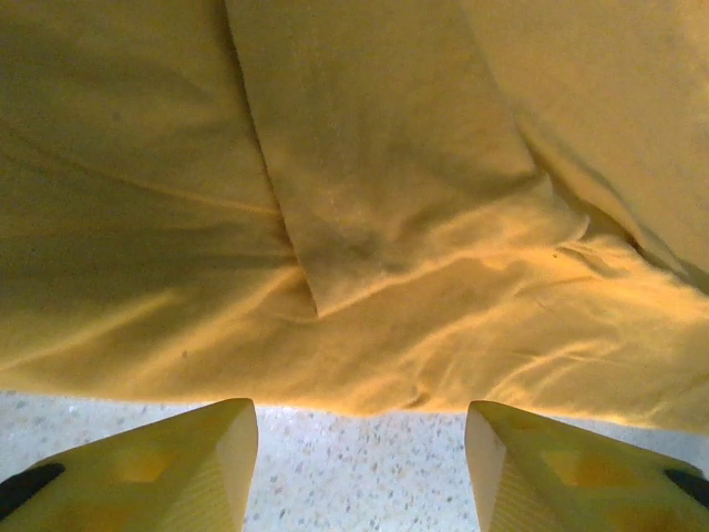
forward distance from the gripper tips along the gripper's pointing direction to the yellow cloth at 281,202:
5.5 cm
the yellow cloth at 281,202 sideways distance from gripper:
left 2.4 cm
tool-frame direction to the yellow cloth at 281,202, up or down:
up
